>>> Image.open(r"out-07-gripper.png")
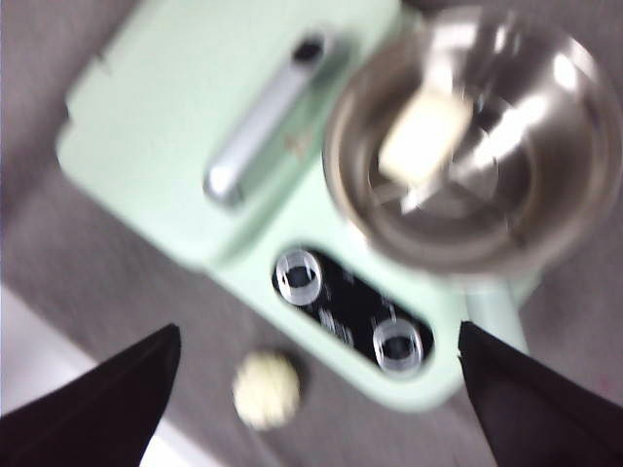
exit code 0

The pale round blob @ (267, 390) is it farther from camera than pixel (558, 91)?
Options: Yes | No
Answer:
Yes
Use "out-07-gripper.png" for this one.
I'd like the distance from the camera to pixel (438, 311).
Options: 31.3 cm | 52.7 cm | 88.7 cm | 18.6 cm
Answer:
31.3 cm
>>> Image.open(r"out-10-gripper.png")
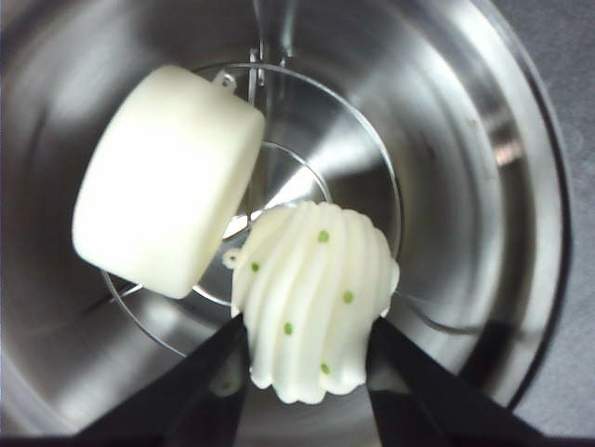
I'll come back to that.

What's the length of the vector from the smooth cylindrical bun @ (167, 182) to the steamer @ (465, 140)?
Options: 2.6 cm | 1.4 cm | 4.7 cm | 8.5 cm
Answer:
8.5 cm
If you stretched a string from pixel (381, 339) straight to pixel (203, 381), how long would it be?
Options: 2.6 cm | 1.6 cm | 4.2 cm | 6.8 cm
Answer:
4.2 cm
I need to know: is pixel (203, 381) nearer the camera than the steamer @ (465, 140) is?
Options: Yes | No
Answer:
Yes
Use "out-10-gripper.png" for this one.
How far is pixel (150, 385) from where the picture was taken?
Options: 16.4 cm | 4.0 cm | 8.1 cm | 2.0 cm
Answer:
8.1 cm
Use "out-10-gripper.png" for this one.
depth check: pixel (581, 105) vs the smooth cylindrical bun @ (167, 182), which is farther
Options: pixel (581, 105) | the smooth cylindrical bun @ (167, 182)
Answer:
pixel (581, 105)
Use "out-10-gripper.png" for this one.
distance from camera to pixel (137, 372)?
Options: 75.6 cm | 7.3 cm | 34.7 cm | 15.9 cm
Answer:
15.9 cm
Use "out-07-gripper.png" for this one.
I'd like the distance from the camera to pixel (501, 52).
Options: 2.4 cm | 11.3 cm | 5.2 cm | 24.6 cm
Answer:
24.6 cm
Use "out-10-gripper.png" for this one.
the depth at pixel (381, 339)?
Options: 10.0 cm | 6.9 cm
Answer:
10.0 cm
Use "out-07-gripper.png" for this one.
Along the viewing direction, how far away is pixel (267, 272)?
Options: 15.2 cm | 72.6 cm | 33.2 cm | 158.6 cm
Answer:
33.2 cm
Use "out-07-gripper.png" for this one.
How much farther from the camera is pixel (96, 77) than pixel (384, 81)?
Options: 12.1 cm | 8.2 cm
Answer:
8.2 cm
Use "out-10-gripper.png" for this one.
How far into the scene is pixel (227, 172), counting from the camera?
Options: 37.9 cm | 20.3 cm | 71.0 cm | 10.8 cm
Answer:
10.8 cm
